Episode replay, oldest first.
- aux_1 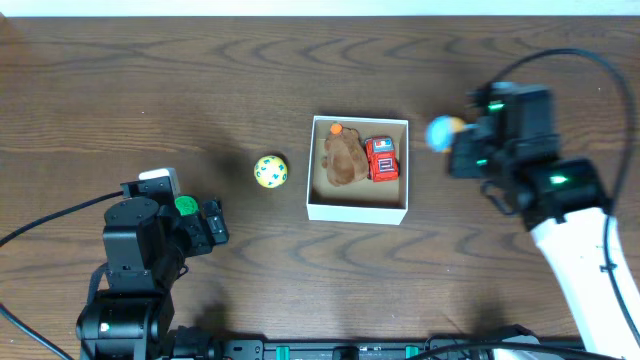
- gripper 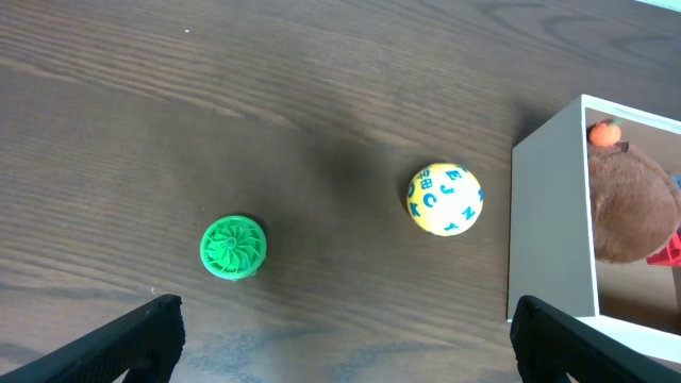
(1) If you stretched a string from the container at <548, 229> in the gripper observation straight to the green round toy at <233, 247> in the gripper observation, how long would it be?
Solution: 262 millimetres
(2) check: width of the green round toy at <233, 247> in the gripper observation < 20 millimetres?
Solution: no
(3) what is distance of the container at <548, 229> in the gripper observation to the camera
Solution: 290 millimetres
